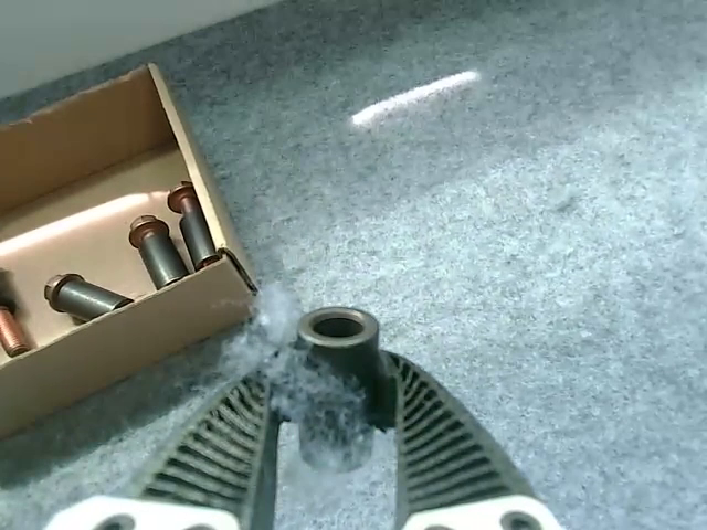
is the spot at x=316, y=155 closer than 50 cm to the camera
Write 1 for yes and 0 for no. 1
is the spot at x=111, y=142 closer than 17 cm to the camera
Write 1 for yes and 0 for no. 0
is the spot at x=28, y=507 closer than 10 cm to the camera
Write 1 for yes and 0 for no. 0
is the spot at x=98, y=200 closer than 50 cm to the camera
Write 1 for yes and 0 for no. 1
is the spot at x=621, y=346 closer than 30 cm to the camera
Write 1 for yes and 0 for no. 1
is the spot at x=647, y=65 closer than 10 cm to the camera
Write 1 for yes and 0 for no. 0
